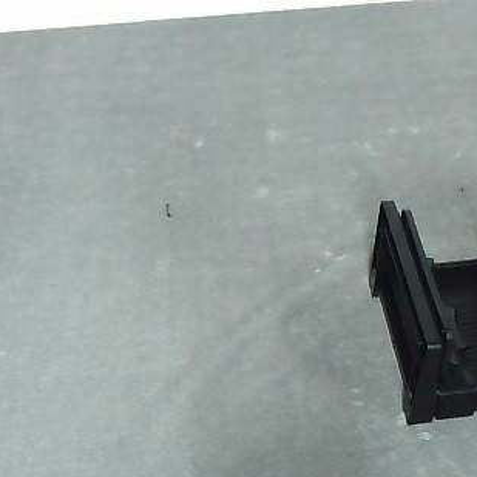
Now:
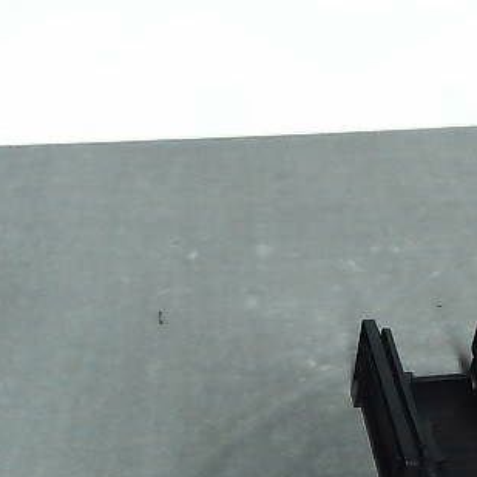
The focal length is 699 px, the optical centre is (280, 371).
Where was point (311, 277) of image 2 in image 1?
[324, 162]
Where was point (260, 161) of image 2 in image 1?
[267, 39]
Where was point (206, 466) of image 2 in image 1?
[221, 360]
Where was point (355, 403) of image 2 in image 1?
[374, 292]
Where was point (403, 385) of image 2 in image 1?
[425, 270]
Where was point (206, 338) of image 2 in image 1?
[216, 230]
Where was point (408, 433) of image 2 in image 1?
[429, 316]
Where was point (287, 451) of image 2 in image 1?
[304, 343]
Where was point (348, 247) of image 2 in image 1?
[363, 130]
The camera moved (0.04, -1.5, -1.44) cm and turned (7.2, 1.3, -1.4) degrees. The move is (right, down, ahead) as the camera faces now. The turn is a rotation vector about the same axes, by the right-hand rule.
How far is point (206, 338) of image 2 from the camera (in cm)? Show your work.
Same point in image 1: (216, 230)
Lens distortion: small
With the camera's turn undone = (216, 230) rotated by (-7.2, -1.3, 1.4) degrees = (204, 318)
Parallax in y = 318 - 338 = -20 px
Pixels from centre = 318 - 371 = -53 px
Depth = (focal length * move down - pixels from centre * move ahead) / parallax = (699 * (-1.5) - (-53) * (-1.44)) / (-20) = (-1048.5 - 76.32) / (-20) = -1124.82 / (-20) = 56.2 cm
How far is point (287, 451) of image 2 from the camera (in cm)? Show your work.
Same point in image 1: (304, 343)
Lens distortion: small
With the camera's turn undone = (304, 343) rotated by (-7.2, -1.3, 1.4) degrees = (288, 431)
Parallax in y = 431 - 451 = -20 px
Pixels from centre = 431 - 371 = 60 px
Depth = (focal length * move down - pixels from centre * move ahead) / parallax = (699 * (-1.5) - 60 * (-1.44)) / (-20) = (-1048.5 - (-86.4)) / (-20) = -962.1 / (-20) = 48.1 cm
